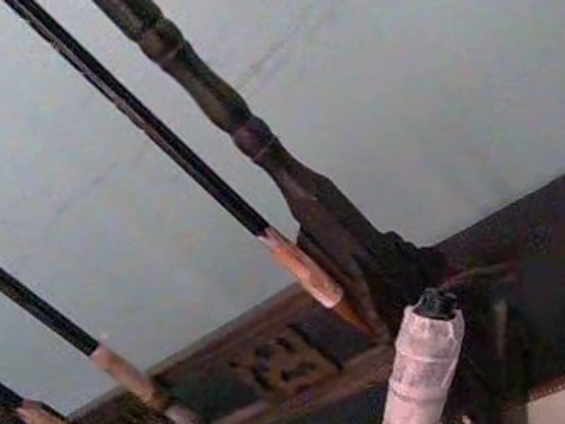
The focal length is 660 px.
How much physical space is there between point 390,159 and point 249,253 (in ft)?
0.46

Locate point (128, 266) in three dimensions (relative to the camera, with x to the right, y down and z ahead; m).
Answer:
(-0.122, 0.045, 0.551)

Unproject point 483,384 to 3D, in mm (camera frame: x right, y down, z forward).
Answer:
(80, 69, 254)

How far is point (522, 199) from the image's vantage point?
0.39 metres

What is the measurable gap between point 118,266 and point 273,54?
0.24m

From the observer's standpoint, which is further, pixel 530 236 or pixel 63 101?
pixel 63 101

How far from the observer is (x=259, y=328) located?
0.28 meters

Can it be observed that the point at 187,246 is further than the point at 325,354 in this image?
Yes

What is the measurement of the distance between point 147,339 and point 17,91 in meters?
0.24

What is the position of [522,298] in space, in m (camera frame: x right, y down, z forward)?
(0.123, 0.044, 0.327)

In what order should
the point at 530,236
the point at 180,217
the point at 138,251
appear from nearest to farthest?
the point at 530,236 → the point at 180,217 → the point at 138,251

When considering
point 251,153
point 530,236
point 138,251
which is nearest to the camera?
point 251,153

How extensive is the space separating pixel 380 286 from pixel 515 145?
19.3 centimetres

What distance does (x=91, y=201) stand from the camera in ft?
1.69

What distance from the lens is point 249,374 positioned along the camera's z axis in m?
0.30

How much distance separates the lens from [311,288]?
0.787ft

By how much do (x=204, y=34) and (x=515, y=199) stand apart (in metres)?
0.21

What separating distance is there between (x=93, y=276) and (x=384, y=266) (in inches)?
15.19

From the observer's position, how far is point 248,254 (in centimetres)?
50.4

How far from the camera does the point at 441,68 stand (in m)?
0.37

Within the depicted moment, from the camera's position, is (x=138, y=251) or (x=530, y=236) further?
(x=138, y=251)

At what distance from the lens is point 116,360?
310mm

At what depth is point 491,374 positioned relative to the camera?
0.858 feet
